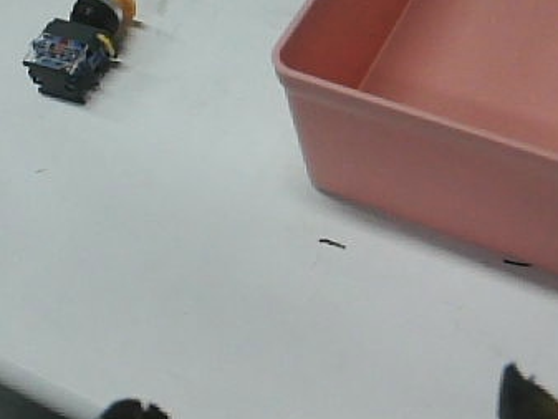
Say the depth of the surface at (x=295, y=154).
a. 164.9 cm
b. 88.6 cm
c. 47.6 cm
c

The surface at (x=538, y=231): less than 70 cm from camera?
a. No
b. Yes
b

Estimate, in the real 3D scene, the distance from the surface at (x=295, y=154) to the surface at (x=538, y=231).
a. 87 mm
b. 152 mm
b

